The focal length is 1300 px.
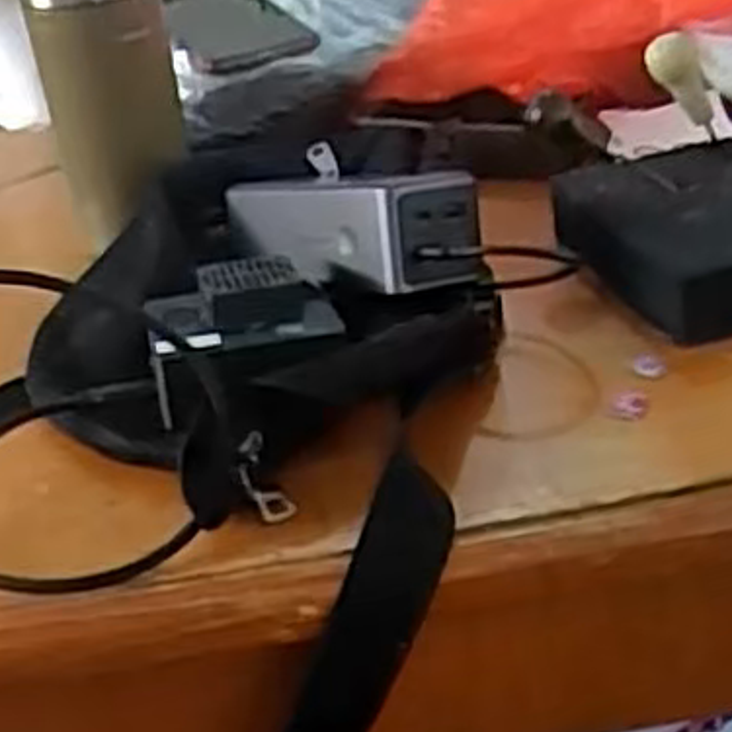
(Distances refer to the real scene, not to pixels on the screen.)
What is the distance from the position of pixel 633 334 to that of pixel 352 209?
0.432 feet

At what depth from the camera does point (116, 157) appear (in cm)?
75.7

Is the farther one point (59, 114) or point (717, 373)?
point (59, 114)

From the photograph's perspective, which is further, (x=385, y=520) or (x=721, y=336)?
(x=721, y=336)

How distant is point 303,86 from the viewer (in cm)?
79.9

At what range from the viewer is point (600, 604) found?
45.5 cm

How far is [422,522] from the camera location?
17.64 inches

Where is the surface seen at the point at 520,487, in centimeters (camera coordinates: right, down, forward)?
(5.5, 4.3, 46.3)

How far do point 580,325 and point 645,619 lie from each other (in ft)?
0.522

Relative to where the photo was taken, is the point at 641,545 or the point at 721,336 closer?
the point at 641,545

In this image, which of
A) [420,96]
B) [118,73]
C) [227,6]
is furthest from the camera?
[227,6]

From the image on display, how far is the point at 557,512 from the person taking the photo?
0.452m

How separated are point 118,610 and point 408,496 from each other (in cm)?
10.5

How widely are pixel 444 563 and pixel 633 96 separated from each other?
1.407 feet

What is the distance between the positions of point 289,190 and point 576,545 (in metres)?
0.227

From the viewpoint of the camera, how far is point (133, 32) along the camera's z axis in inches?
26.06

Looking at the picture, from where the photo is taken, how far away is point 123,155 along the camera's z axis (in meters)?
0.754

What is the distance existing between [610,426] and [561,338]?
8.6cm

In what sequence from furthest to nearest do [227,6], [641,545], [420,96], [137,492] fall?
[227,6]
[420,96]
[137,492]
[641,545]

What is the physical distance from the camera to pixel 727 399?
497mm

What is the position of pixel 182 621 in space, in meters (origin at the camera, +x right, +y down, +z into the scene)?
(-0.062, 0.086, 0.441)

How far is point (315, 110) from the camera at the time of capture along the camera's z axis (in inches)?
31.89

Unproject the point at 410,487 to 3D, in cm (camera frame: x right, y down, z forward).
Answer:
(1.6, 4.2, 45.2)
